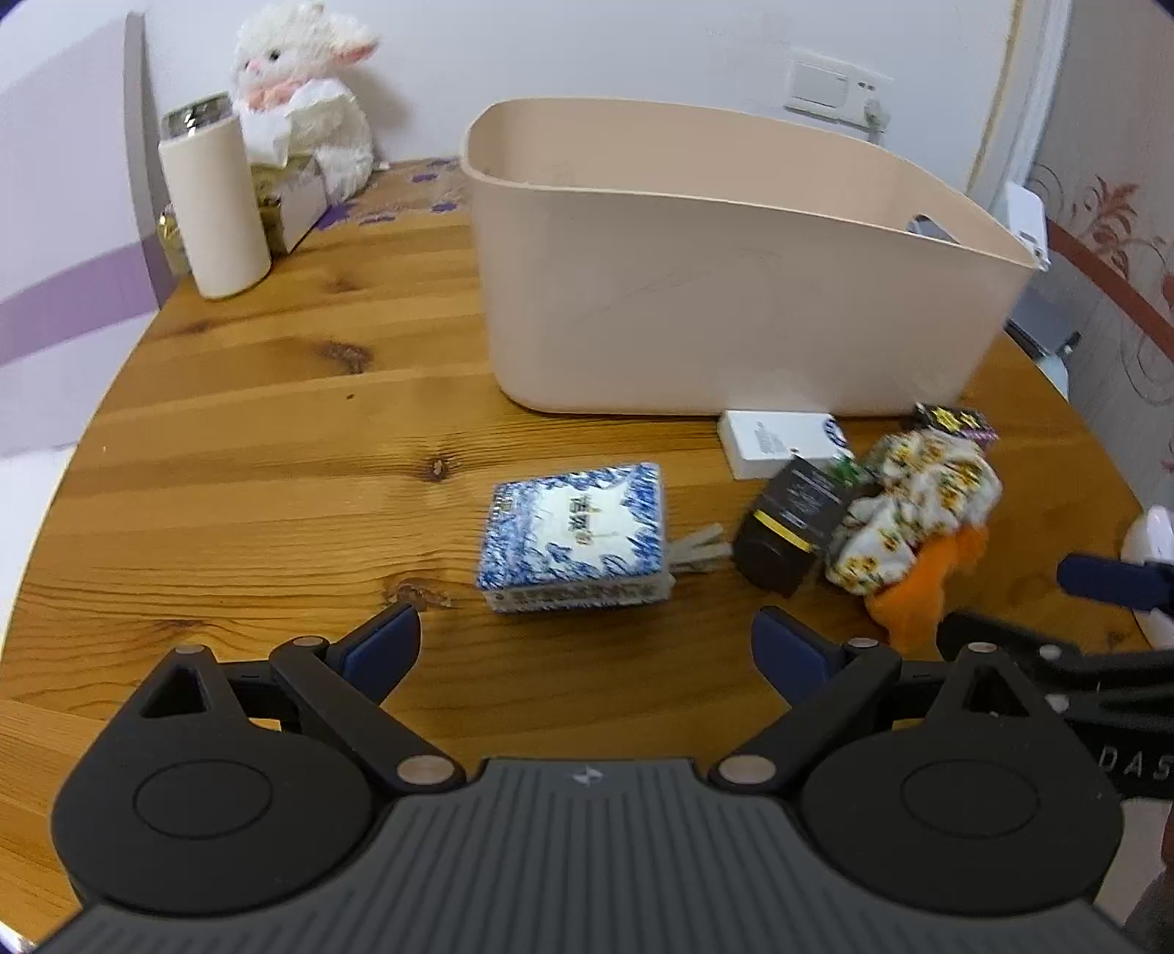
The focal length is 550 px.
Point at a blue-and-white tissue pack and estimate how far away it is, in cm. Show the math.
Position in the image: (580, 538)
Edges: (481, 552), (665, 530)
Apparent size = √((665 - 481)² + (552 - 530)²) = 185 px
True size ≈ 6.3 cm
Distance from the camera = focal length · true size / apparent size = 550 · 6.3 / 185 = 18.7 cm
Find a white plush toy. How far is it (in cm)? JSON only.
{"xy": [291, 100], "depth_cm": 35.5}
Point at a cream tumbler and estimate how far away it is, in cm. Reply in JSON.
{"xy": [202, 144], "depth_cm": 24.2}
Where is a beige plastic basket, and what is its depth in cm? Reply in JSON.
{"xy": [674, 260], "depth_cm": 18.5}
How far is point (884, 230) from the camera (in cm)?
17.2
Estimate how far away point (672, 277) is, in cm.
19.2
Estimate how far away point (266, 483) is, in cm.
22.5
